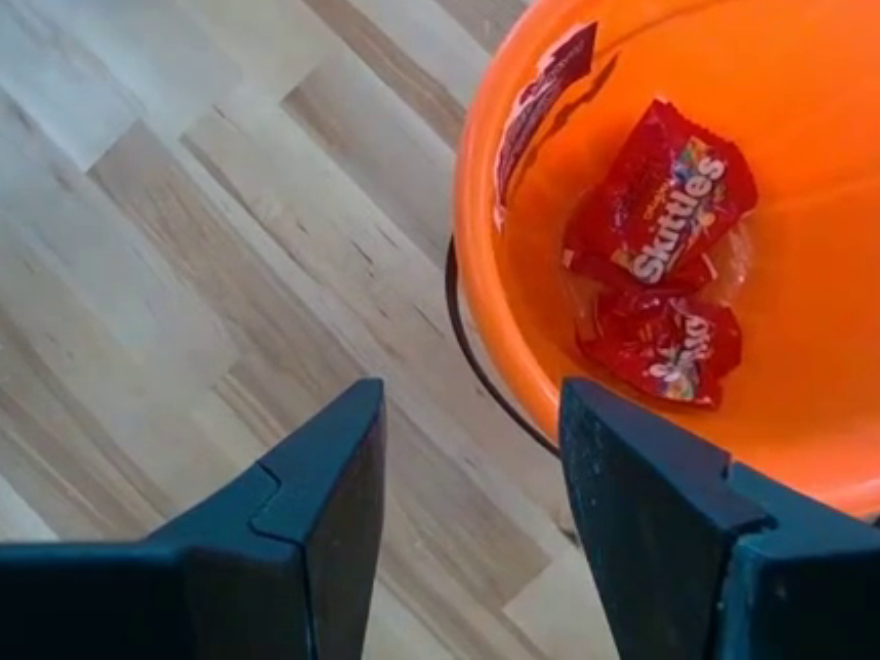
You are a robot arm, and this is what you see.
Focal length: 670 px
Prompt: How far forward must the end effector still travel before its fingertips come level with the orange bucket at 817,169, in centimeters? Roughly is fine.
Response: around 16 centimeters

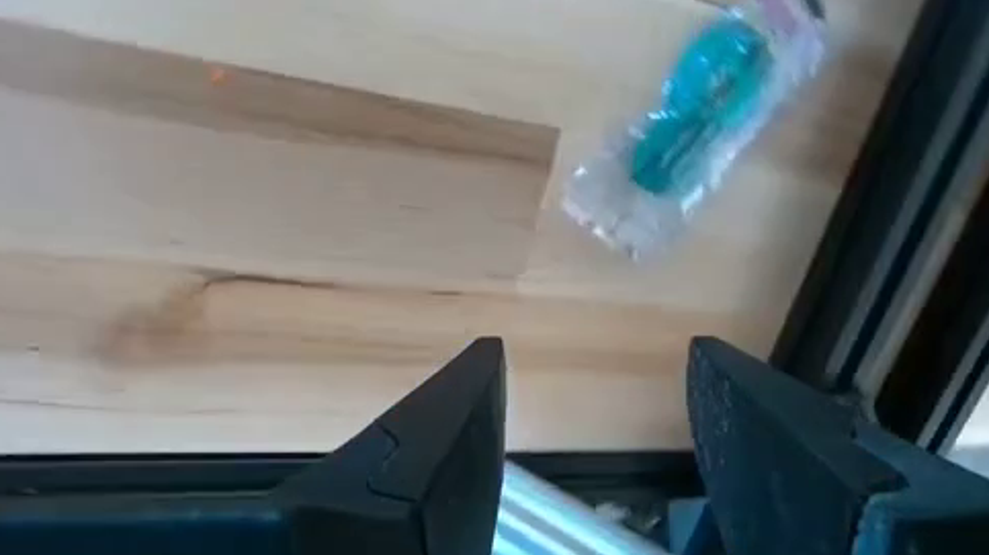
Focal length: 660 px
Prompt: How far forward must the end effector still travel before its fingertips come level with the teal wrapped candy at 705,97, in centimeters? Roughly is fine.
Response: around 6 centimeters

